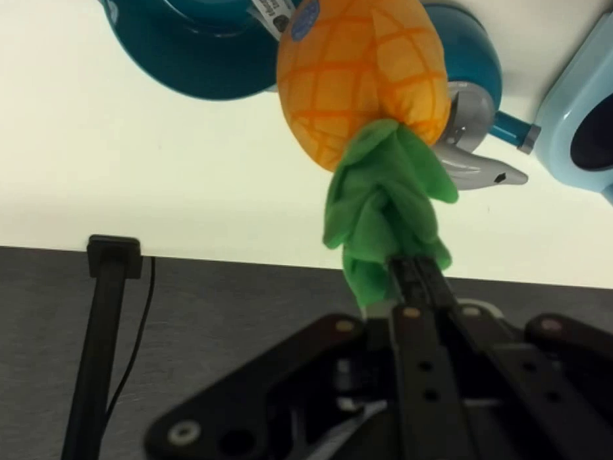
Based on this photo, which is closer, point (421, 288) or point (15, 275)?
point (421, 288)

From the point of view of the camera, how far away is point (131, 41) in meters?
0.26

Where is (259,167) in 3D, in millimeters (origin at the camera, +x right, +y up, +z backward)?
(-40, 53, -417)

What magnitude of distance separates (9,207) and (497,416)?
42.8 centimetres

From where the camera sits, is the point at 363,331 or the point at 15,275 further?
the point at 15,275

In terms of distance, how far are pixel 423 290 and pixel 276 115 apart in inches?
10.68

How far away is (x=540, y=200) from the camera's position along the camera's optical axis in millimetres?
499

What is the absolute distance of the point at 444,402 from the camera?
8.7 centimetres

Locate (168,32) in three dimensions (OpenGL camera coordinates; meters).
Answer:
(-0.084, 0.120, -0.298)

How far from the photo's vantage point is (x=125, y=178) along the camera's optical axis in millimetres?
405

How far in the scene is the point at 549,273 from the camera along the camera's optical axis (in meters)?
0.59

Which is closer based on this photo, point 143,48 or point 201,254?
point 143,48

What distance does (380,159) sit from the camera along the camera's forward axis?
167mm

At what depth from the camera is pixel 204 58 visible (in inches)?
11.89

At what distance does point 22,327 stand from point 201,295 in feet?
1.02

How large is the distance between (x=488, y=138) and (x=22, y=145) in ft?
1.26

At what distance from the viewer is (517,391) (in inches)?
3.53
